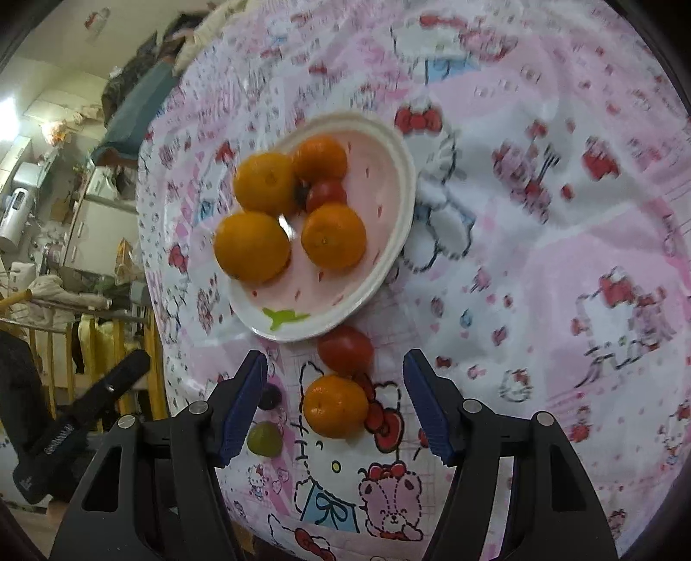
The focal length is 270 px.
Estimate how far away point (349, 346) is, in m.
0.158
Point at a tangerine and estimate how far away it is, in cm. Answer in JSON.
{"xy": [334, 404], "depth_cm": 15.0}
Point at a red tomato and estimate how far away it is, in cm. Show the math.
Location: (345, 354)
Endpoints: (326, 365), (370, 340)
Size in pixels = sqrt((370 - 326)^2 + (365 - 340)^2) = 51 px
Physical size: about 3.2 cm
Distance = focal length * physical size / size in pixels = 270 * 3.2 / 51 = 16.9 cm
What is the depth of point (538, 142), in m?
0.112
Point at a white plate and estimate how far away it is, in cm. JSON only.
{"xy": [402, 186], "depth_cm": 15.2}
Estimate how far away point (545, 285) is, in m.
0.113
